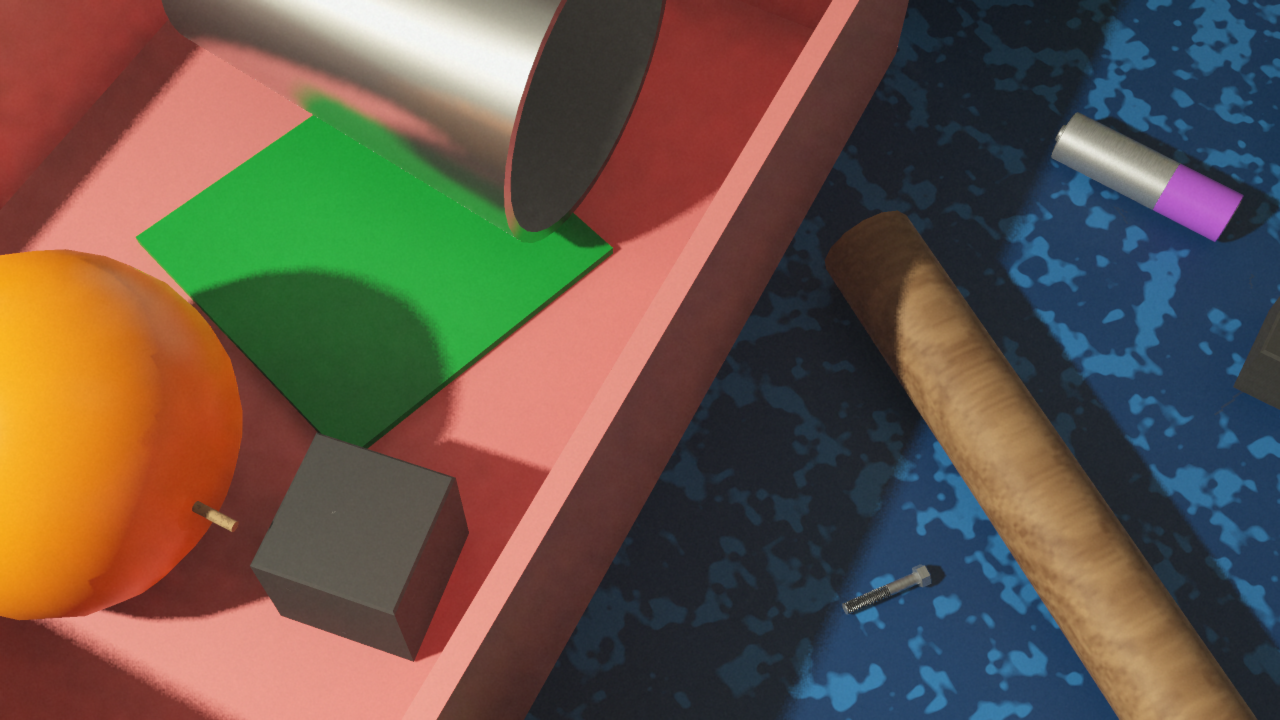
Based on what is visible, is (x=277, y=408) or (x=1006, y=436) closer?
(x=1006, y=436)

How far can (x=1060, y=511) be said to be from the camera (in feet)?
1.105

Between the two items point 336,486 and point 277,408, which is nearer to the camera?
point 336,486

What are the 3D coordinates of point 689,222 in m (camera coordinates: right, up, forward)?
(0.013, 0.037, 0.401)

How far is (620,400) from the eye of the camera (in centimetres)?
29.4

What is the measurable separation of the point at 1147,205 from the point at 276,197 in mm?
238

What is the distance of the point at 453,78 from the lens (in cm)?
33.5

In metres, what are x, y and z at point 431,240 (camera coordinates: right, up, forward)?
(-0.056, 0.032, 0.394)

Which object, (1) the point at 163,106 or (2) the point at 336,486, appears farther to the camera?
(1) the point at 163,106

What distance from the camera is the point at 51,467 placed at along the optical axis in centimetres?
28.6

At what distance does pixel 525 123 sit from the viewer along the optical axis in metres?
0.408

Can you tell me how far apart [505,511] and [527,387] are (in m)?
0.034

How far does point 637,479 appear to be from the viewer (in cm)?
34.2

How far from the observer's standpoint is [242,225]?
396 mm

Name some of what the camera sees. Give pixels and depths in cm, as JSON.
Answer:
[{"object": "bolt", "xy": [890, 589], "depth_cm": 35.0}, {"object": "cube", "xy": [363, 546], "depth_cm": 31.9}]

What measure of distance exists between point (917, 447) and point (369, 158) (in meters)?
0.168

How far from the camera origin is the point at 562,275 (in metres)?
0.389

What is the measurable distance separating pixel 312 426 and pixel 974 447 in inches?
6.42
